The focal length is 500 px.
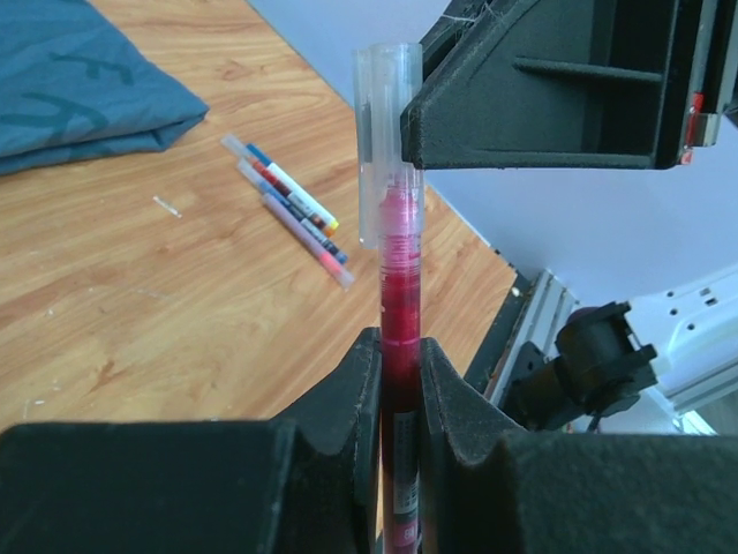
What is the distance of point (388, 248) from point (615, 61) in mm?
88

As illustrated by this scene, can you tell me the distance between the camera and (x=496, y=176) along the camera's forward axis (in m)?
0.75

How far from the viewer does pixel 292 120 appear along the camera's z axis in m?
0.61

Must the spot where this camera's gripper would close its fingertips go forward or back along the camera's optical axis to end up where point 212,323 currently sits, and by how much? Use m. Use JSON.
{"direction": "forward", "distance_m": 0.227}

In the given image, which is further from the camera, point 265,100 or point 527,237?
point 527,237

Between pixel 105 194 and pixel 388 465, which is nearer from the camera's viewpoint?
pixel 388 465

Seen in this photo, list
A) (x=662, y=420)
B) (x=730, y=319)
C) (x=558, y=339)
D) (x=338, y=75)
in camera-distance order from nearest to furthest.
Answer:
(x=730, y=319) → (x=558, y=339) → (x=662, y=420) → (x=338, y=75)

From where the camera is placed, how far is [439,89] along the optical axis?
0.10m

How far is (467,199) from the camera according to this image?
787 mm

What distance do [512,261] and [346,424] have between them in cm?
76.3

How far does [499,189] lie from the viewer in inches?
29.87

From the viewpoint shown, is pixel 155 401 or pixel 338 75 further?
pixel 338 75

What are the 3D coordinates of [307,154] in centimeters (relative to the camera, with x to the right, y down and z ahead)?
(-7.0, -14.2, 58.4)

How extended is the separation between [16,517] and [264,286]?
40.1cm

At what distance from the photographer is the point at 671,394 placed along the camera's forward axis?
737 mm

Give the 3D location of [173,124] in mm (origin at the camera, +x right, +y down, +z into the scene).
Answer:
(-169, -133, 444)

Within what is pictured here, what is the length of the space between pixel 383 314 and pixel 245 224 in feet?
1.21

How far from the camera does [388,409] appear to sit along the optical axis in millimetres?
114

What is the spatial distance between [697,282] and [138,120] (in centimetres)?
48.2

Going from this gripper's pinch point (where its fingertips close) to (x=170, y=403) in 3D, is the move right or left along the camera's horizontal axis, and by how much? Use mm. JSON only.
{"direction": "left", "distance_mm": 136}

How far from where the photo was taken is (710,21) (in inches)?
4.91

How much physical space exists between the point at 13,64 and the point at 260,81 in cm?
29.0

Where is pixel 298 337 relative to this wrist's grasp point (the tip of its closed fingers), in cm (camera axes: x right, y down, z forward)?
(-6.8, 3.0, 26.5)

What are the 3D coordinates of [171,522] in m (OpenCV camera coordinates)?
(-0.012, 0.015, 0.031)

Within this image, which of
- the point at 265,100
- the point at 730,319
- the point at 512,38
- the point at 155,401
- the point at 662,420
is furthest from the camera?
the point at 662,420

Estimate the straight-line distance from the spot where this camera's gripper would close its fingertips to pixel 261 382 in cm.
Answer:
24.5

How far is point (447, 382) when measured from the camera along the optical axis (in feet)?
0.33
